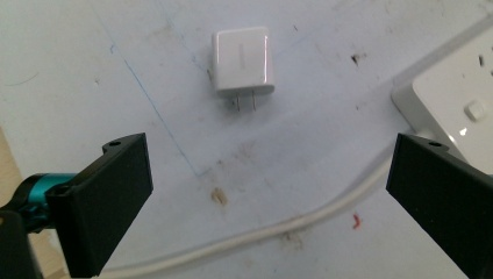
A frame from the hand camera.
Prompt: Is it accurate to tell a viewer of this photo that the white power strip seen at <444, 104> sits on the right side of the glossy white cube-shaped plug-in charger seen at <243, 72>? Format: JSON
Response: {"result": "yes"}

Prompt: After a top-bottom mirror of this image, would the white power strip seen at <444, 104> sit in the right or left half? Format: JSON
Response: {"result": "right"}

